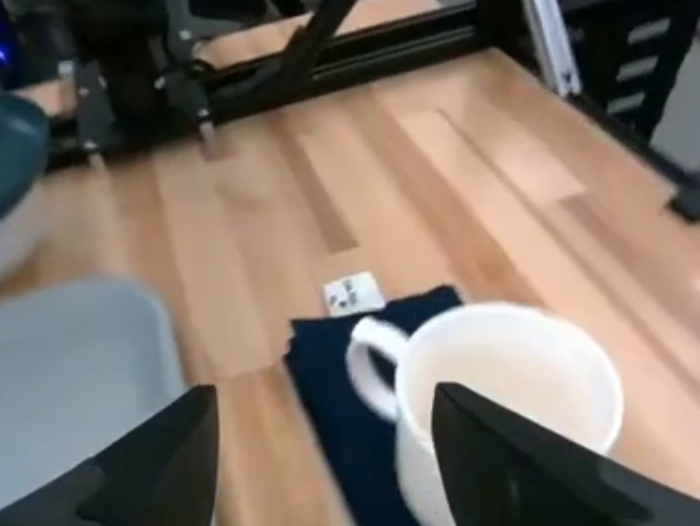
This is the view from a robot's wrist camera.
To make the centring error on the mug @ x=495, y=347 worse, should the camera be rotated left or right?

left

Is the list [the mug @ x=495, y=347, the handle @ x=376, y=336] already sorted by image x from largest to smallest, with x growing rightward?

yes

